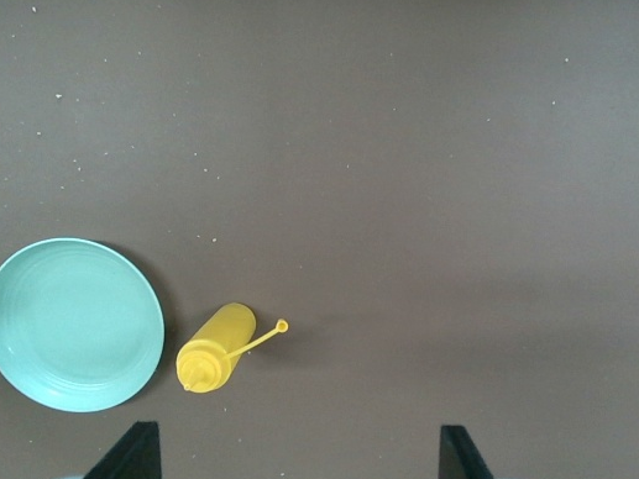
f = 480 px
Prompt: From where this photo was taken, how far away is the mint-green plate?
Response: I'd estimate 542 millimetres.

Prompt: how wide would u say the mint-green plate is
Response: roughly 197 millimetres

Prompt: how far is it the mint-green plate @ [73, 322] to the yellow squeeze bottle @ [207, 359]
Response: Just about 237 millimetres.

